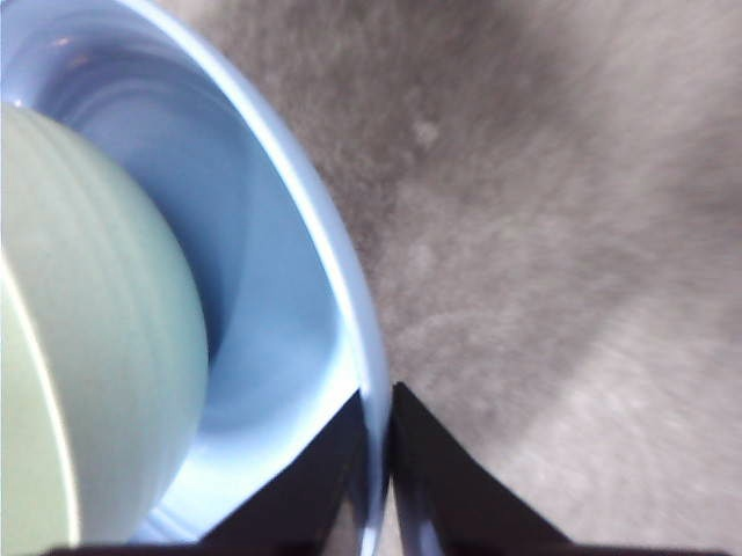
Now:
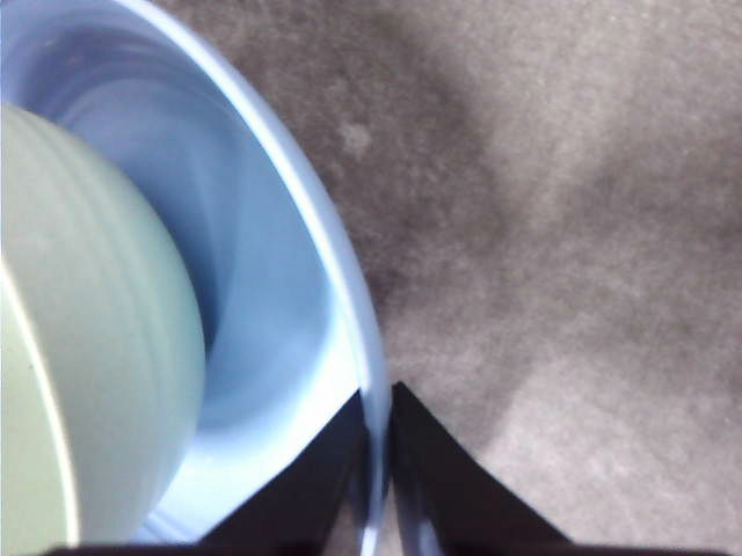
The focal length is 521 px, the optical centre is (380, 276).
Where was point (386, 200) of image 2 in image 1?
[448, 184]
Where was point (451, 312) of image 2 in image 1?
[497, 275]
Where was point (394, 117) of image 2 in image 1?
[459, 117]
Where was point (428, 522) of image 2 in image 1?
on the gripper
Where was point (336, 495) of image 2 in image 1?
on the gripper
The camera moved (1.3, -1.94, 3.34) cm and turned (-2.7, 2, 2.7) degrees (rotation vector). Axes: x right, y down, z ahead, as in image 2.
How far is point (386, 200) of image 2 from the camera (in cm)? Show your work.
Match in image 1: (448, 184)
Lens distortion: small
Without the rotation = (448, 184) rotated by (2.7, -2, -2.7) degrees = (425, 156)
Disparity in y = 156 − 200 = -44 px
Pixels from centre = 156 − 276 = -120 px
Depth = (focal length × move down − pixels from centre × move ahead) ÷ disparity = (521 × (-1.94) − (-120) × 3.34) ÷ (-44) = (-1010.74 − (-400.8)) ÷ (-44) = -609.94 ÷ (-44) = 13.9 cm
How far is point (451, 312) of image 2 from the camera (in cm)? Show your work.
Match in image 1: (497, 275)
Lens distortion: small
Without the rotation = (497, 275) rotated by (2.7, -2, -2.7) degrees = (477, 245)
Disparity in y = 245 − 312 = -67 px
Pixels from centre = 245 − 276 = -31 px
Depth = (focal length × move down − pixels from centre × move ahead) ÷ disparity = (521 × (-1.94) − (-31) × 3.34) ÷ (-67) = (-1010.74 − (-103.54)) ÷ (-67) = -907.2 ÷ (-67) = 13.5 cm
